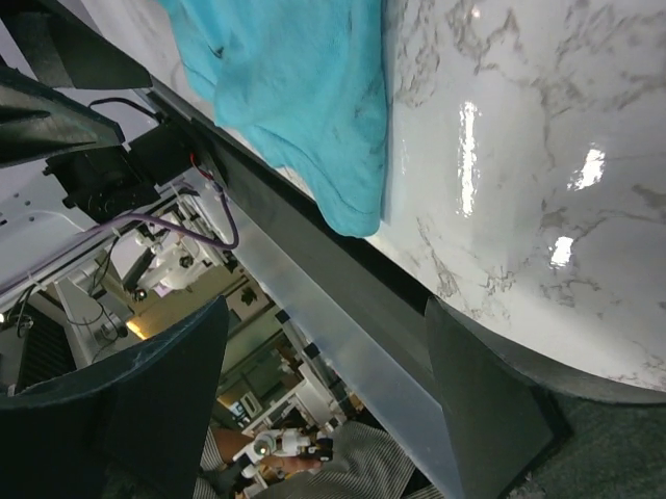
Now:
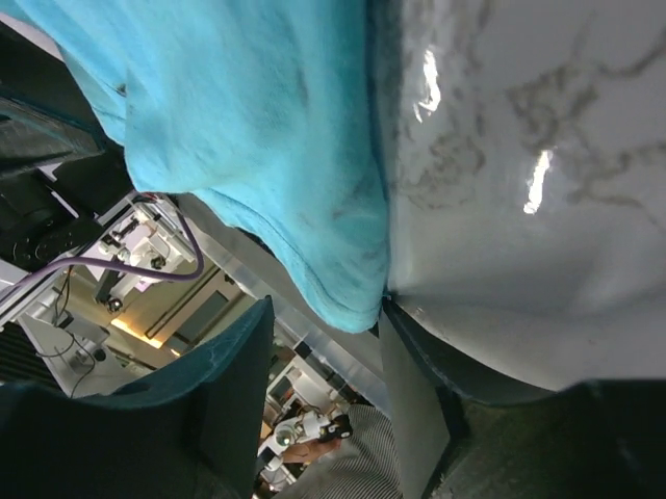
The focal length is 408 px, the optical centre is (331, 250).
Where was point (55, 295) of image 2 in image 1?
[96, 266]
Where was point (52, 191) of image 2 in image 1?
[125, 160]
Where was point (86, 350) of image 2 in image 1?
[113, 324]
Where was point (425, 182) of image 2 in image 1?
[413, 86]
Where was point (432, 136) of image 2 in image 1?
[416, 50]
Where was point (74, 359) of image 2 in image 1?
[98, 331]
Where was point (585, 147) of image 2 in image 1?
[475, 37]
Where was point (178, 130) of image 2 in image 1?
[267, 69]
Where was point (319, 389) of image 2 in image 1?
[320, 398]
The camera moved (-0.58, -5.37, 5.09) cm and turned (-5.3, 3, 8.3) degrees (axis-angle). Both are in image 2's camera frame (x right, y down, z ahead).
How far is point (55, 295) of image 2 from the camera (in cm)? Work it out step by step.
Match in image 1: (96, 266)
Lens distortion: small
Corrected for the turn = (96, 266) rotated by (5.3, -3, -8.3) degrees = (70, 265)
Shift in y = 265 − 295 = -30 px
Pixels from centre = 265 − 250 = 15 px
Depth = (focal length × move down − pixels from centre × move ahead) ÷ shift = (408 × (-5.37) − 15 × 5.09) ÷ (-30) = (-2190.96 − 76.35) ÷ (-30) = -2267.31 ÷ (-30) = 75.6 cm
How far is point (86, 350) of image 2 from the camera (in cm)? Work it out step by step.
Match in image 1: (113, 324)
Lens distortion: small
Corrected for the turn = (113, 324) rotated by (5.3, -3, -8.3) degrees = (99, 320)
Shift in y = 320 − 350 = -30 px
Pixels from centre = 320 − 250 = 70 px
Depth = (focal length × move down − pixels from centre × move ahead) ÷ shift = (408 × (-5.37) − 70 × 5.09) ÷ (-30) = (-2190.96 − 356.3) ÷ (-30) = -2547.26 ÷ (-30) = 84.9 cm
